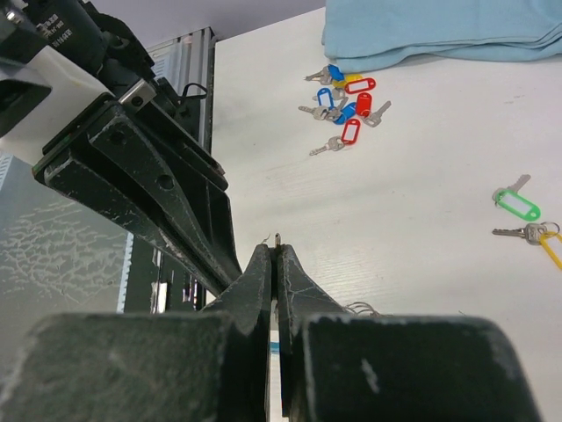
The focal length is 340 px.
[request] How far into the scene is the green tag, counting from the camera (inches)? No need to be exact.
[reply] 16 inches
[request] Align with the green tag: left or right?
[reply] Right
